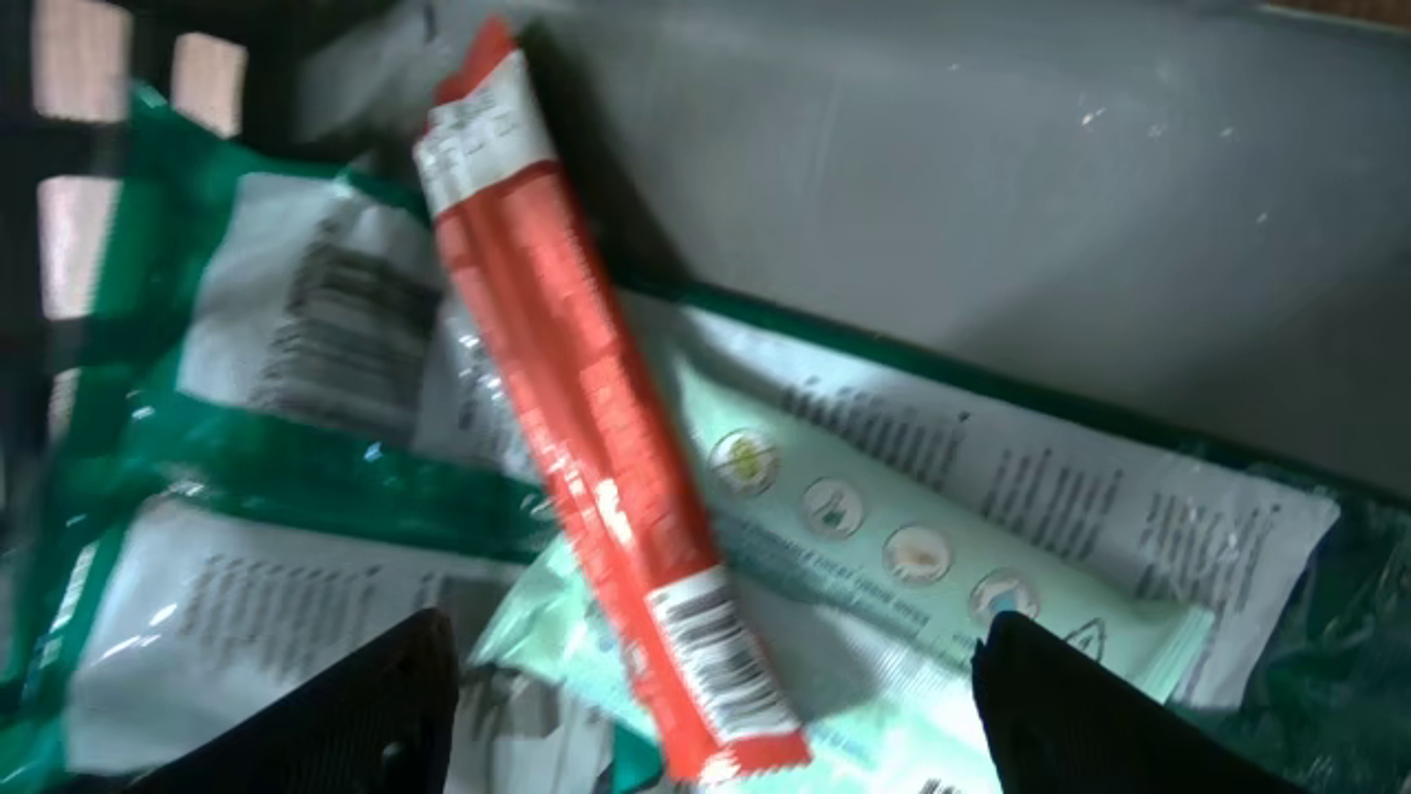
the barcode seen at x=713, y=647, width
[m]
The real-world width of the barcode seen at x=713, y=647 is close to 0.014 meters.
Estimate the distance between the camera and the barcode seen at x=713, y=647. [m]
The barcode seen at x=713, y=647 is at a depth of 0.130 meters.
Length of the barcode seen at x=713, y=647 (m)?
Lengthwise, the barcode seen at x=713, y=647 comes in at around 0.031 meters.
